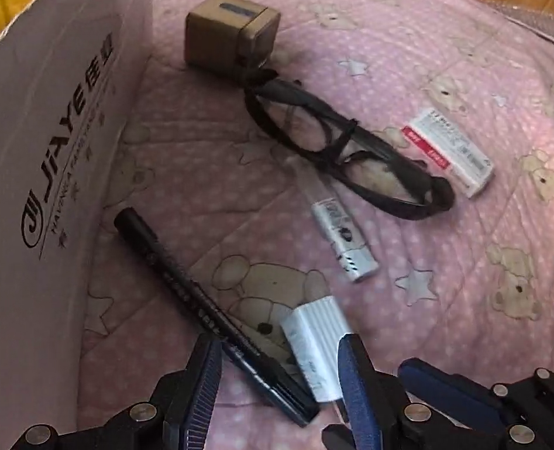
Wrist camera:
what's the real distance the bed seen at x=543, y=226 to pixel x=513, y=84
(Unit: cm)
20.5

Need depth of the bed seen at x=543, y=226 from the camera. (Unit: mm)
242

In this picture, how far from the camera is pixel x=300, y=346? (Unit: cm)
14.9

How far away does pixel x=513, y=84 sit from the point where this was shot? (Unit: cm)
34.4

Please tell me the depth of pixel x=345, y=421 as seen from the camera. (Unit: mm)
151

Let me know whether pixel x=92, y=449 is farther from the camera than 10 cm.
no

